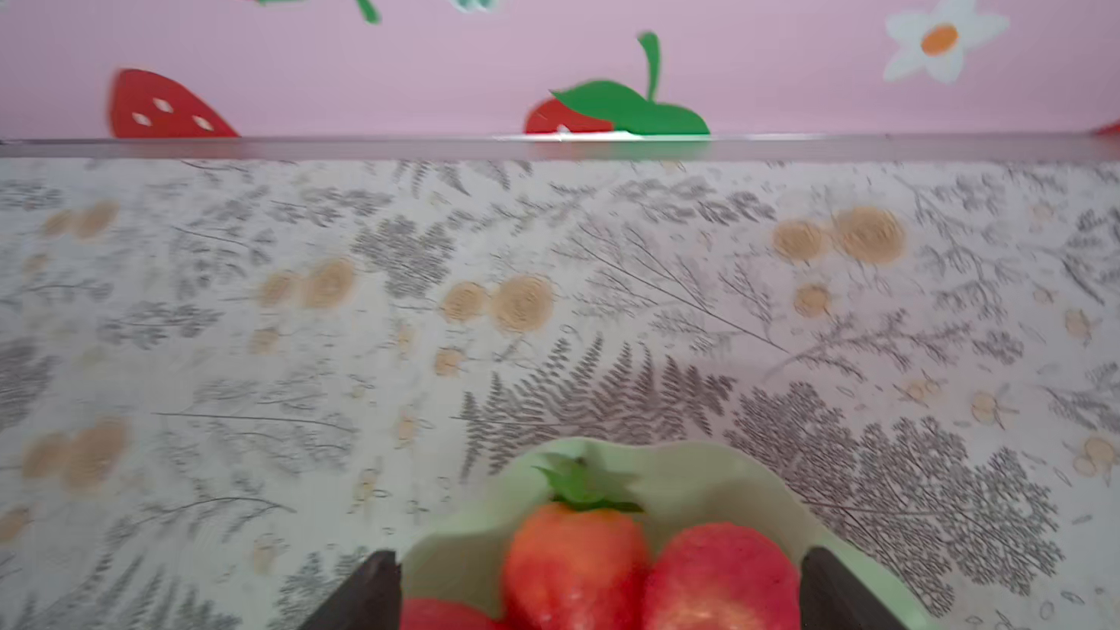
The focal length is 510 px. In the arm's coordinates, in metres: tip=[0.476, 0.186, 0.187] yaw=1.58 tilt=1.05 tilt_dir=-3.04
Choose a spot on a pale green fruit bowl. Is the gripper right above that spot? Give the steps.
Pale green fruit bowl: pixel (692, 483)
Going straight down, the gripper lands at: (641, 608)
Offset right in the picture ~ 0.021 m
Offset up in the picture ~ 0.042 m
Picture right, in the arm's axes = (cos(yaw), sin(yaw)) = (cos(1.58), sin(1.58)) = (-0.009, 1.000)
Picture up, in the arm's axes = (-sin(yaw), cos(yaw)) = (-1.000, -0.009)
Move = offset right * picture right + offset up * picture up = 0.021 * (-0.009, 1.000) + 0.042 * (-1.000, -0.009) = (-0.042, 0.021) m
Target = tip + move = (0.476, 0.186) + (-0.042, 0.021) = (0.434, 0.207) m
Distance to move = sqrt((-0.042)**2 + 0.021**2) = 0.047 m
Lined up (within 0.02 m)? 0.047 >= 0.02, so no
